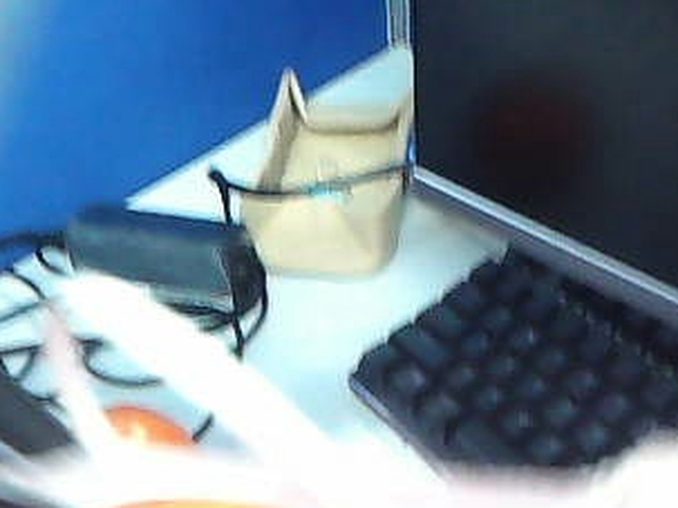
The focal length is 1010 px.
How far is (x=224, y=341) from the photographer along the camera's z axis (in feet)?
1.934

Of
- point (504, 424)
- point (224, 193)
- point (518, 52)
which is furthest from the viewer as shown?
point (224, 193)

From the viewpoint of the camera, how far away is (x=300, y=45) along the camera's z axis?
73.1cm

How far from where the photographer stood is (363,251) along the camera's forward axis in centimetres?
61.1

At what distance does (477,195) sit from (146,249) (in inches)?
9.02

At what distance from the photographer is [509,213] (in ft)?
1.425

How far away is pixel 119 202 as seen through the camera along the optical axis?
689 millimetres

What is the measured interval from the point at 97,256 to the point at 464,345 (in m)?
0.230

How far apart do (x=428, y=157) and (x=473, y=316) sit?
0.126 metres

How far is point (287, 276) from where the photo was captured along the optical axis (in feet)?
2.058

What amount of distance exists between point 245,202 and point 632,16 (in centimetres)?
32.8

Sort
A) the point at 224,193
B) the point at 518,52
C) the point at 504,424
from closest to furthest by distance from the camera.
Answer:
the point at 518,52 → the point at 504,424 → the point at 224,193

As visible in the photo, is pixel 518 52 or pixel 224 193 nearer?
pixel 518 52

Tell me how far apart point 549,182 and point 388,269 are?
22.5cm

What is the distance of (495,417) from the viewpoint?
50.1 cm

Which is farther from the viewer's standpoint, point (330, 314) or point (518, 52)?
point (330, 314)

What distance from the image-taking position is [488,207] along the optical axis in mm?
440

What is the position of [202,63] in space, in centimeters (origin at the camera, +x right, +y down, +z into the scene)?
(-9.1, -12.6, 67.7)

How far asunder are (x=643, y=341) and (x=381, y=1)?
355mm

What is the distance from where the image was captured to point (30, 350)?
594 millimetres

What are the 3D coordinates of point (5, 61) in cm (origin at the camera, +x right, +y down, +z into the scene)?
(-19.1, -11.0, 57.7)

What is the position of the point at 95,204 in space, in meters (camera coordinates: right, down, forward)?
(-0.151, -0.031, 0.624)
